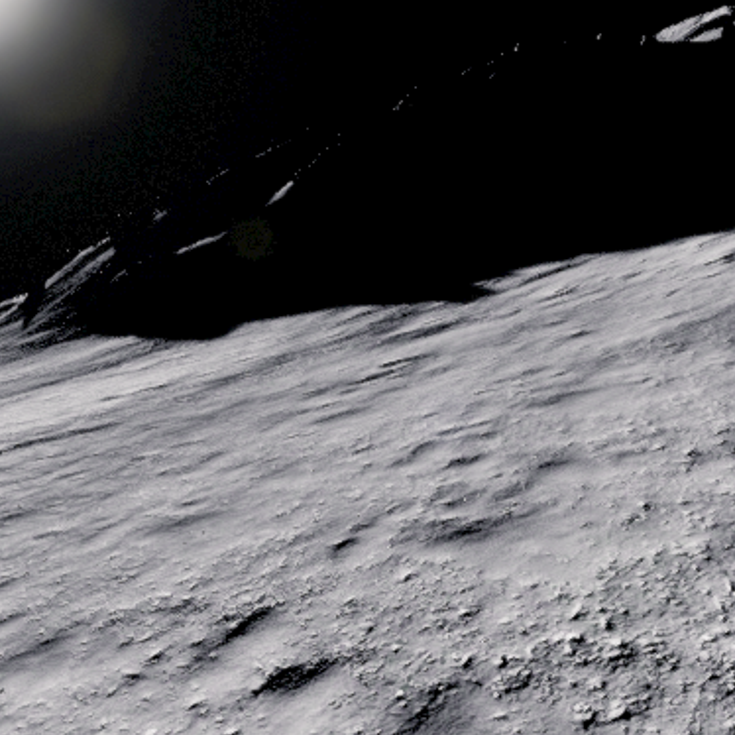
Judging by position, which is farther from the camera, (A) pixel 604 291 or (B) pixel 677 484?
(A) pixel 604 291

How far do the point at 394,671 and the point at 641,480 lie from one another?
3.53m

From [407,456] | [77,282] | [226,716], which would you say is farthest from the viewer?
[77,282]

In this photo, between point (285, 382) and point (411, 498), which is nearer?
point (411, 498)

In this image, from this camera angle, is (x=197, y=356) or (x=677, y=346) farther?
(x=197, y=356)

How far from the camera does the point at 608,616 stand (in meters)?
4.90

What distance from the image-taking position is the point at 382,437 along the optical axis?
10316 millimetres

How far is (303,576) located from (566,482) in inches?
121

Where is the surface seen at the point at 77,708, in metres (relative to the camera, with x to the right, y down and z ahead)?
(-2.36, 2.74, 5.21)

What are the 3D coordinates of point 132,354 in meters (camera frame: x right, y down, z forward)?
(-12.28, -0.71, 32.21)

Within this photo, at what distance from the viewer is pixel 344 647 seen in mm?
5226

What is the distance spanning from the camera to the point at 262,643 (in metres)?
5.52

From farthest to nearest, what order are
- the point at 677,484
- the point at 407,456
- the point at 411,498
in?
the point at 407,456
the point at 411,498
the point at 677,484

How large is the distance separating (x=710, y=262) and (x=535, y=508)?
13.0 m

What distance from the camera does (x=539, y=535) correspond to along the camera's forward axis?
6.25 m

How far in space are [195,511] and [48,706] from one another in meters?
3.69

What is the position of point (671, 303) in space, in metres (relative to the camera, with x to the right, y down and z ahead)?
(6.63, -1.44, 14.09)

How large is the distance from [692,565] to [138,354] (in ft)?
98.7

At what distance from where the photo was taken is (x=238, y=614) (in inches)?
239

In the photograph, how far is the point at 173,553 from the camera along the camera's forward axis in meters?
7.74

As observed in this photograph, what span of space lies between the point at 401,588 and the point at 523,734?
77.3 inches

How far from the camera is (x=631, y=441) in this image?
26.0ft

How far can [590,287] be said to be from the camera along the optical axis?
1813 cm
